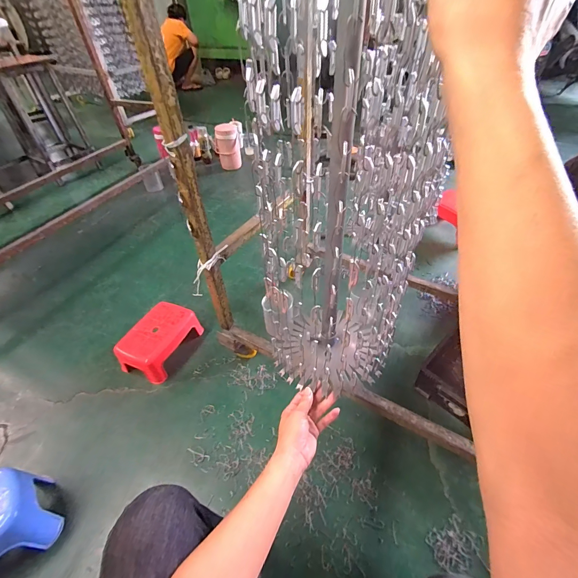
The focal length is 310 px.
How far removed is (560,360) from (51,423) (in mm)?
1155

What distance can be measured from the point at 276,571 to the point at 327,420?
1.356ft

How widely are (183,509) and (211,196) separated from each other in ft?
5.762

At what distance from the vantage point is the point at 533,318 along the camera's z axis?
143 mm

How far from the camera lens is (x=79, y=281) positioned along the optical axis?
1.361 metres

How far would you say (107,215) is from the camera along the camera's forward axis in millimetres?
1764

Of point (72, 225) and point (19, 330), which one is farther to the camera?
point (72, 225)

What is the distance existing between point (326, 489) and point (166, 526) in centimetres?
50.3

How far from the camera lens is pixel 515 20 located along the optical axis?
0.141 m

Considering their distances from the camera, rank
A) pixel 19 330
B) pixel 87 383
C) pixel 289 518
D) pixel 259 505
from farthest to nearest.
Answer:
pixel 19 330
pixel 87 383
pixel 289 518
pixel 259 505

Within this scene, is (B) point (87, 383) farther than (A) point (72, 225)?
No

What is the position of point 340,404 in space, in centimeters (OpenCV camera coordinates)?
(14.4, 32.6, 88.2)

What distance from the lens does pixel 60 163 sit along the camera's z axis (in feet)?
6.386

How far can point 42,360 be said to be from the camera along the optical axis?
1.093 m

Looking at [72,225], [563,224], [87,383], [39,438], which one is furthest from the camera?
[72,225]

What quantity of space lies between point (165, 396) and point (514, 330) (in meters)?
0.984

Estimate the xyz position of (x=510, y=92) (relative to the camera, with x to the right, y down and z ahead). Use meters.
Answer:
(0.100, -0.089, 0.142)

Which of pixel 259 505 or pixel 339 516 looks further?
pixel 339 516

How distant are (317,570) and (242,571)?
16.96 inches

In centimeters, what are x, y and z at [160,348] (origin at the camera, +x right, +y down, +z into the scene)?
(-39.2, 18.2, 95.5)

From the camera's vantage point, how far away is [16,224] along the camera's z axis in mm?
1778

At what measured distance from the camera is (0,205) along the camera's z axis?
167.0cm

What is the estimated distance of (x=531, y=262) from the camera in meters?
0.143
